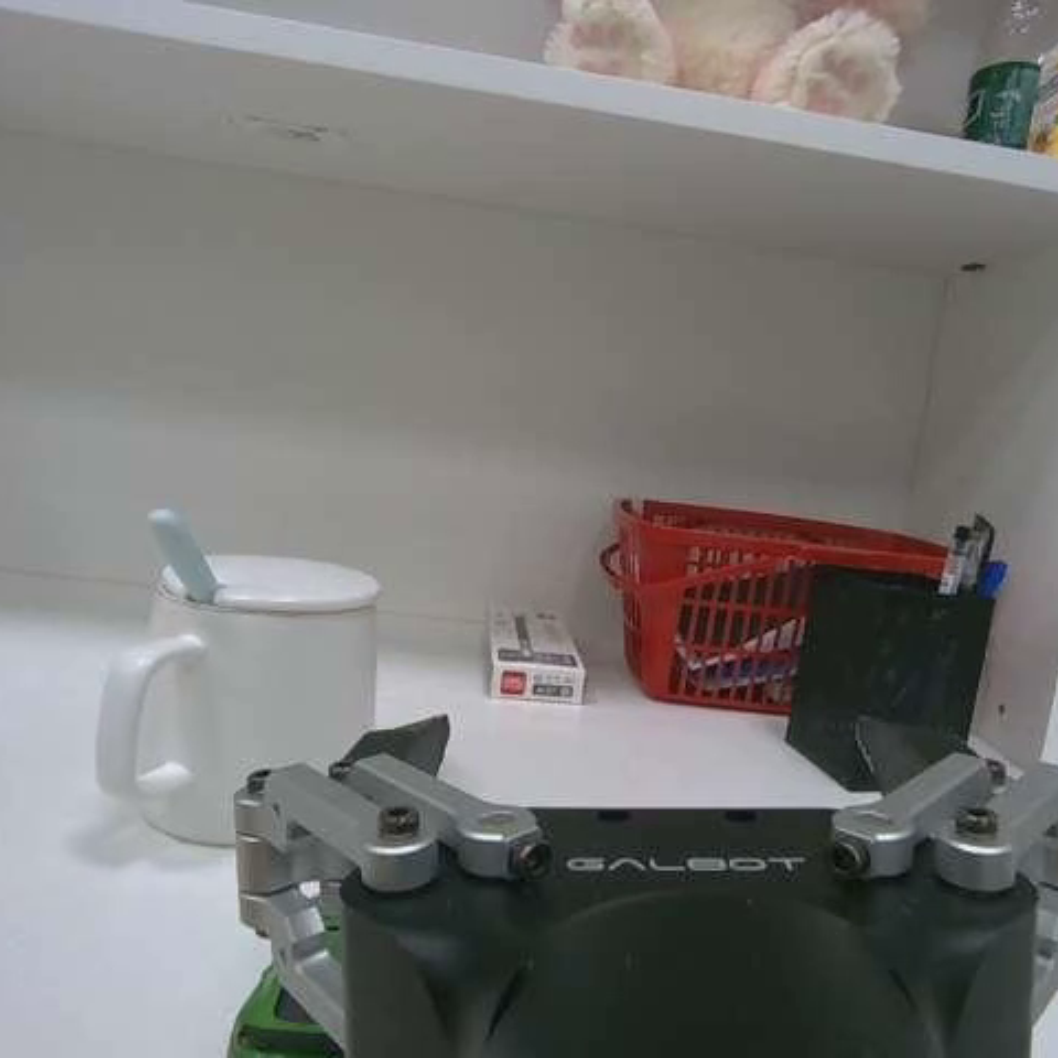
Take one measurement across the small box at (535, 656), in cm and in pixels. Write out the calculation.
Real size ≈ 5.8 cm
Endpoints: (490, 653), (580, 659)
Size in the image = √((580 − 490)² + (659 − 653)²) = 90 px
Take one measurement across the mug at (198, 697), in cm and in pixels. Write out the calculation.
Real size ≈ 9.9 cm
Endpoints: (104, 694), (372, 705)
Size in the image = √((372 − 104)² + (705 − 694)²) = 268 px
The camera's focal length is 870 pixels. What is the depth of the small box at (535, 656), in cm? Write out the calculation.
Distance from the camera = focal length × real size ÷ size in the image = 870 × 5.8 ÷ 90 = 56.1 cm
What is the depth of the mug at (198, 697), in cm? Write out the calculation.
Distance from the camera = focal length × real size ÷ size in the image = 870 × 9.9 ÷ 268 = 32.1 cm
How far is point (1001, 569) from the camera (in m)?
0.455
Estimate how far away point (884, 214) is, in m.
0.543
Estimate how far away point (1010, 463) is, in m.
0.578
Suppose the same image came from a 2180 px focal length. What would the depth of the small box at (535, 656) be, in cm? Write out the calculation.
Distance from the camera = focal length × real size ÷ size in the image = 2180 × 5.8 ÷ 90 = 140.5 cm
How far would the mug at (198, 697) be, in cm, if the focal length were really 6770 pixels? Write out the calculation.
Distance from the camera = focal length × real size ÷ size in the image = 6770 × 9.9 ÷ 268 = 250.1 cm
